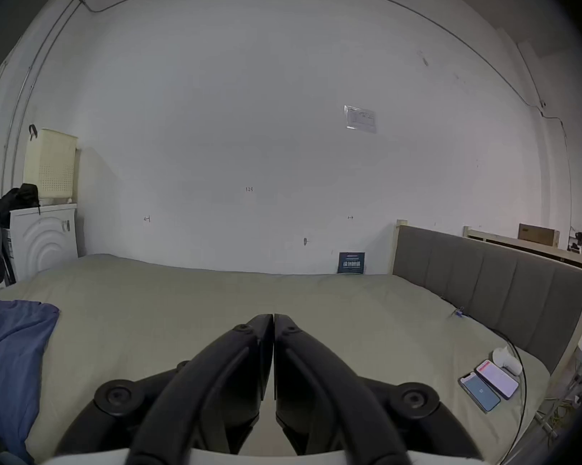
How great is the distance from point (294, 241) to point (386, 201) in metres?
0.643

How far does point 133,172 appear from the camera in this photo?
0.968 m

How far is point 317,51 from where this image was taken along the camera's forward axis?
3.325 feet

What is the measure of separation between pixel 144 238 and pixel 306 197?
1.011 m

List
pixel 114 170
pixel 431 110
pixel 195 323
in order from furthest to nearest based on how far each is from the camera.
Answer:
pixel 431 110 → pixel 114 170 → pixel 195 323

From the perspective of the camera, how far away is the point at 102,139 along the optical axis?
0.887 m

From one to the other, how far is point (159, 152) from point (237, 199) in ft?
1.885

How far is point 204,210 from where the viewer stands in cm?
107.0

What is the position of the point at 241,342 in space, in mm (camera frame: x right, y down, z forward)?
(-20, 46, 76)

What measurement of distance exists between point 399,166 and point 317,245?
0.759 metres

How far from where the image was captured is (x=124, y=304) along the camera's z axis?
532mm

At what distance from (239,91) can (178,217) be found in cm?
83.7

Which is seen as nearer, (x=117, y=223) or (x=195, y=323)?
(x=195, y=323)

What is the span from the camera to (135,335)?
41.0cm

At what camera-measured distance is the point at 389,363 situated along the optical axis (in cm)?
42.5

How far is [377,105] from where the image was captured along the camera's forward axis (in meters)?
1.124

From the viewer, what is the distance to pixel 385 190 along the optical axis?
3.946 feet

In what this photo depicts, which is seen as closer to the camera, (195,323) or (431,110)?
(195,323)

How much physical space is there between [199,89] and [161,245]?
0.988m

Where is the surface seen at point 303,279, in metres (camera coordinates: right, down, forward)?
(0.066, 0.245, 1.046)

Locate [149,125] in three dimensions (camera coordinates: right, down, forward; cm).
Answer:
(-86.0, -66.5, 94.0)

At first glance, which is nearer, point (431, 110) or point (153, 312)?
point (153, 312)

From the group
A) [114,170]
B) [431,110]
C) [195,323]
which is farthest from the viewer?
[431,110]
